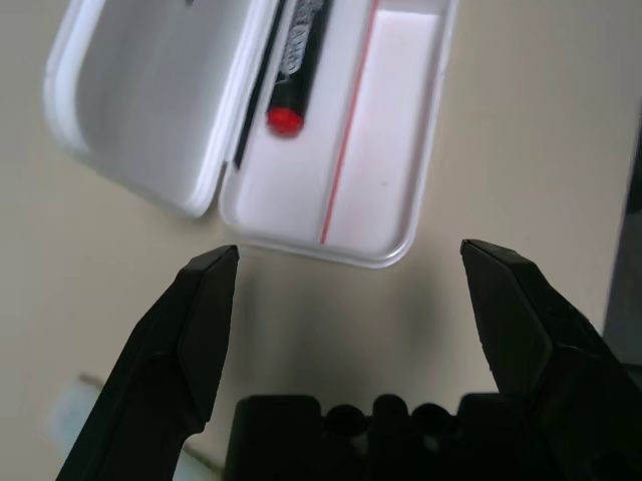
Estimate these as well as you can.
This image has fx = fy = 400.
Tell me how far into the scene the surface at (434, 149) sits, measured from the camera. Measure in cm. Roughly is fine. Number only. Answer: 19
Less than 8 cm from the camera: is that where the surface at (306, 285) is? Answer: No.
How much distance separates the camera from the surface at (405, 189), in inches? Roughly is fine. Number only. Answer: 7
